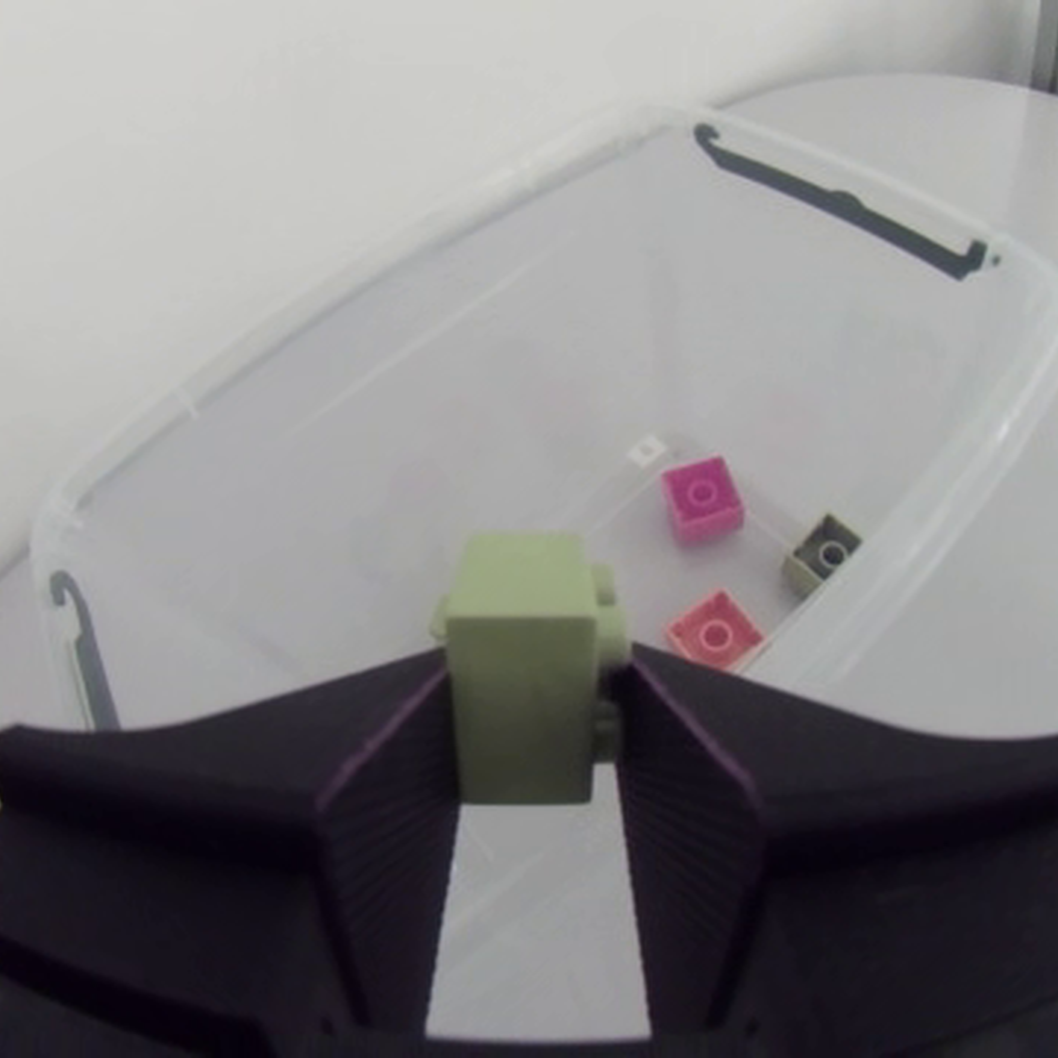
<question>Test: the pink brick at pixel (700,489) width greater than 5 centimeters?
A. Yes
B. No</question>
<answer>B</answer>
<question>Guess how far the pink brick at pixel (700,489) is from the lens.
A. 20.5 centimeters
B. 30.8 centimeters</question>
<answer>B</answer>
